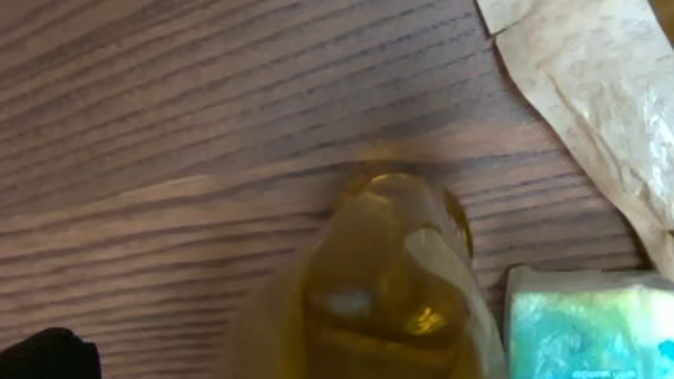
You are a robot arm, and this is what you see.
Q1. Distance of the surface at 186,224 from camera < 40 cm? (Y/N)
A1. Y.

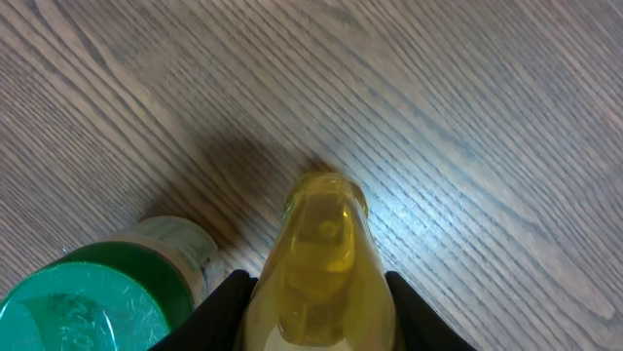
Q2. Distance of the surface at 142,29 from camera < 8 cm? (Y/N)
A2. N.

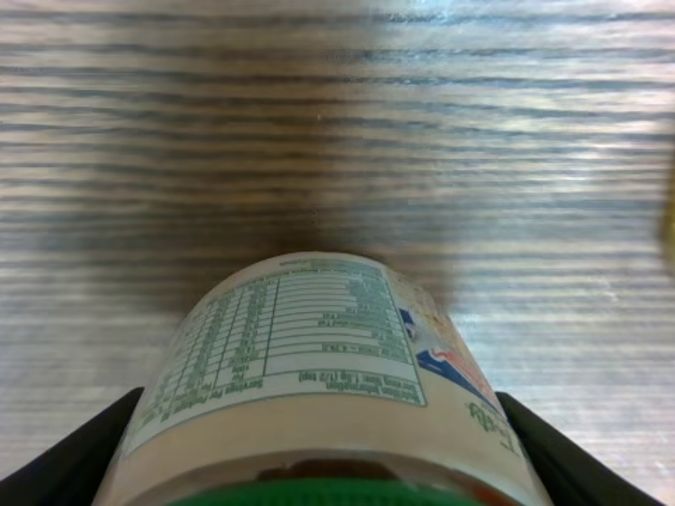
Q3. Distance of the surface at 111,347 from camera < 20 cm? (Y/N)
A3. Y.

